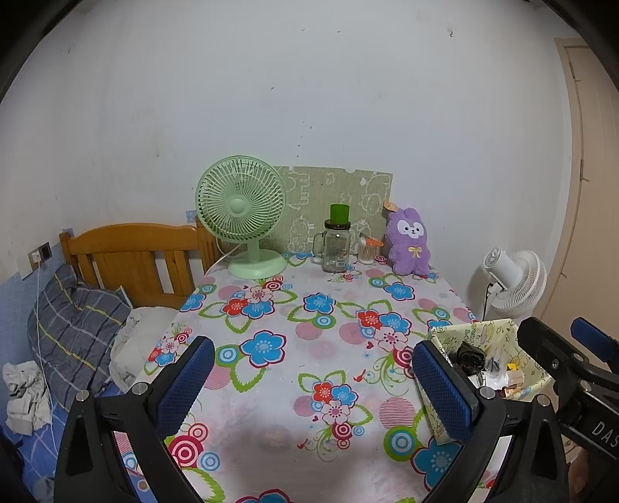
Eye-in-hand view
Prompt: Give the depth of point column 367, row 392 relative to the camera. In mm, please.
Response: 322 millimeters

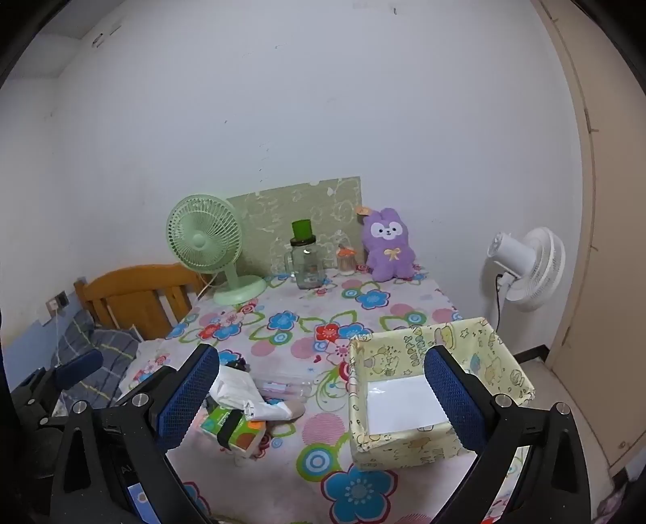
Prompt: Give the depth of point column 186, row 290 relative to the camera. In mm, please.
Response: 866 millimeters

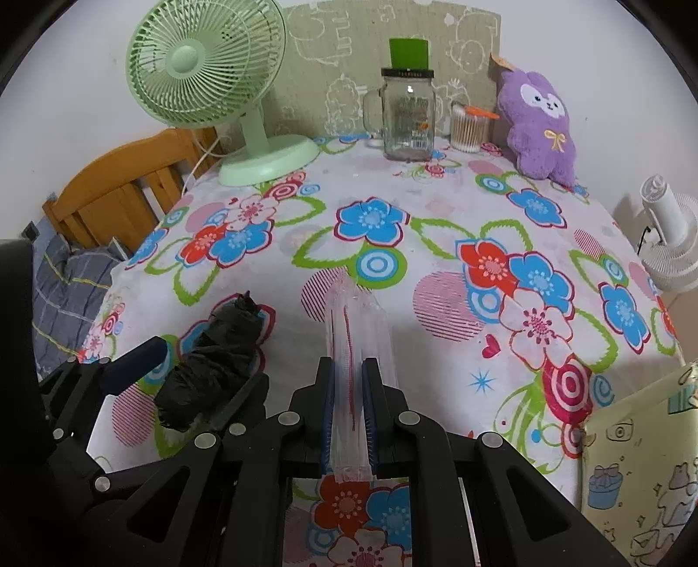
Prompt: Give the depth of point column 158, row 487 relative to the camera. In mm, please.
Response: 43 millimeters

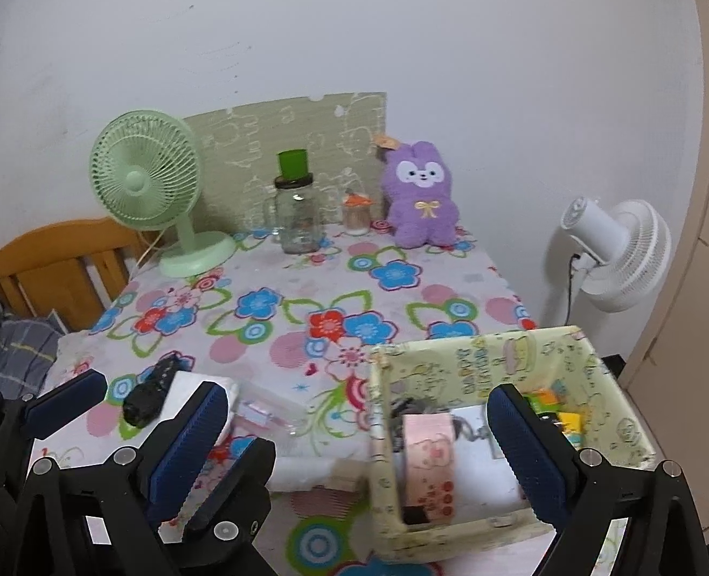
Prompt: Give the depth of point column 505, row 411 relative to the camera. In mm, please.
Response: 94 millimeters

